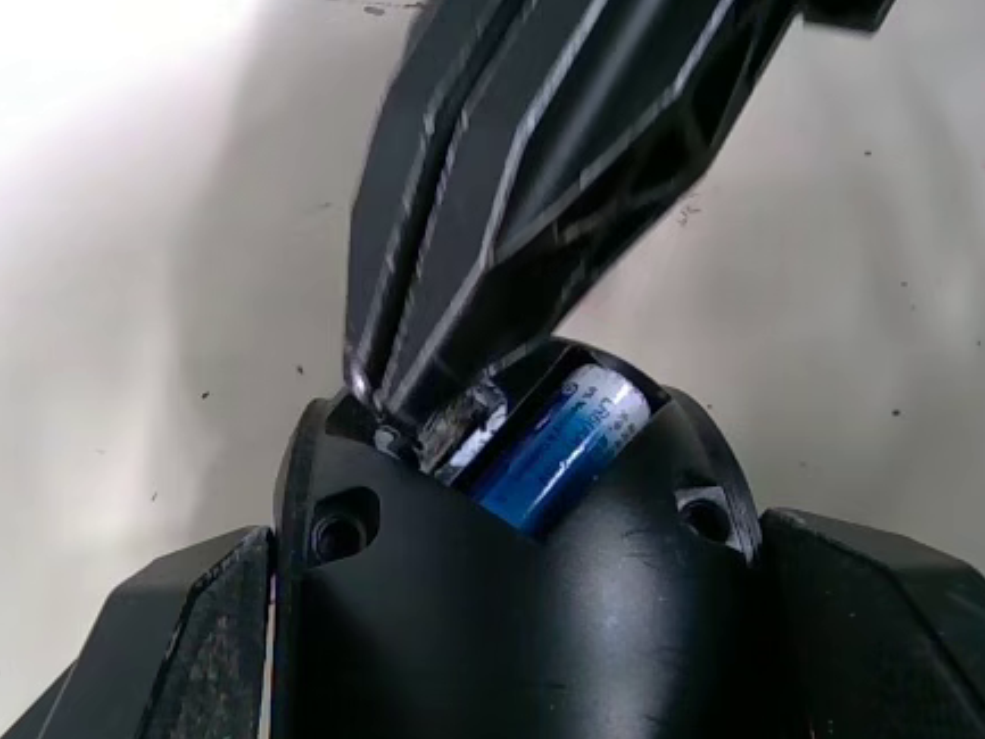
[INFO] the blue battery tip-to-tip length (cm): 2.1
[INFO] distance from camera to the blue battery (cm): 9.5
